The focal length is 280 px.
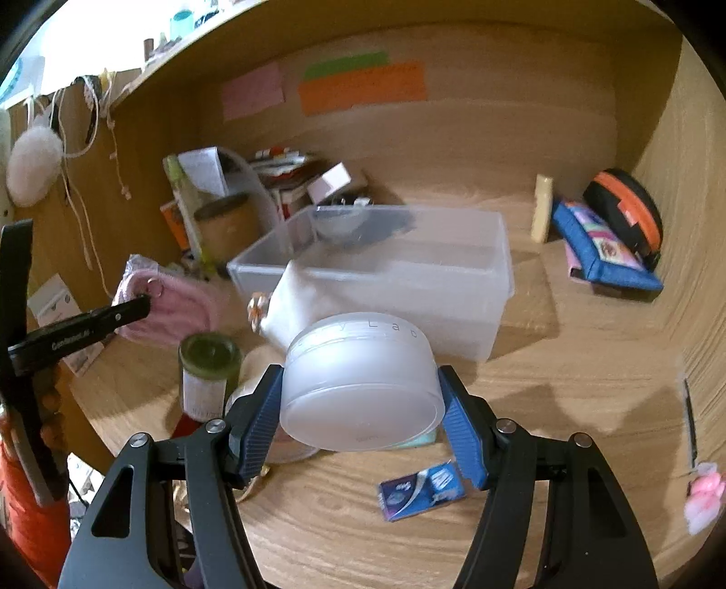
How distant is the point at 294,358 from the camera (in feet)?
0.341

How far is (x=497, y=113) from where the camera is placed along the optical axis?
0.304 metres

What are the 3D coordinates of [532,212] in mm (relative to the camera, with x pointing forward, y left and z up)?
(375, -283, 145)

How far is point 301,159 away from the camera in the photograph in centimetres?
37.1

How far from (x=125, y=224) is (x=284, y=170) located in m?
0.297

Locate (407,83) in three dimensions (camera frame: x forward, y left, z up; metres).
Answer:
(0.320, -0.073, 0.325)

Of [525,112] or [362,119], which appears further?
[362,119]

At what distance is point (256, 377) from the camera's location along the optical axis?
0.508ft

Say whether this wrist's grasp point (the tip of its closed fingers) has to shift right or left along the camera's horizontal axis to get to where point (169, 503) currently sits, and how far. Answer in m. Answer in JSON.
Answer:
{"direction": "left", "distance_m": 0.056}

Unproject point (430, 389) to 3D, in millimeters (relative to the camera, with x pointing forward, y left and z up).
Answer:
(91, -25, -30)

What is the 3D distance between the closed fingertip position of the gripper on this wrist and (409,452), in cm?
8.0

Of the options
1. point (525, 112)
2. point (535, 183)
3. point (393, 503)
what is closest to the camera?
point (393, 503)

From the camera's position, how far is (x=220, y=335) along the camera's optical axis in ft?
0.545

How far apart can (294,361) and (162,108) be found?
1.920 ft

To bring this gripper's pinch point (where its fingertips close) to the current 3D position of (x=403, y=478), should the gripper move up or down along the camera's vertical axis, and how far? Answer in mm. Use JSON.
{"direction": "down", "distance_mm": 71}

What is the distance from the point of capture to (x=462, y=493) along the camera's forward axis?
12.9 centimetres

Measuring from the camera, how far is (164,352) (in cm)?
28.4

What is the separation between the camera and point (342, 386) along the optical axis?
0.084 meters

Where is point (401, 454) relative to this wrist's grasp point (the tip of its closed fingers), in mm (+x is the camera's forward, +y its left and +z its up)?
(36, -28, -65)

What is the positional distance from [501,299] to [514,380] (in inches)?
2.94

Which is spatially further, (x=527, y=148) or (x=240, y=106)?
(x=240, y=106)

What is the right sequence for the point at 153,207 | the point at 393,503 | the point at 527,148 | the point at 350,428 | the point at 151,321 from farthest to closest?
the point at 153,207 → the point at 527,148 → the point at 151,321 → the point at 393,503 → the point at 350,428

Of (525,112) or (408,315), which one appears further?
(525,112)

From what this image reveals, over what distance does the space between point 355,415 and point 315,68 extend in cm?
49.0

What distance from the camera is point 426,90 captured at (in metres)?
0.319

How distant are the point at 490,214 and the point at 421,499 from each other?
0.285 metres

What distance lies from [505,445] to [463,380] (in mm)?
150
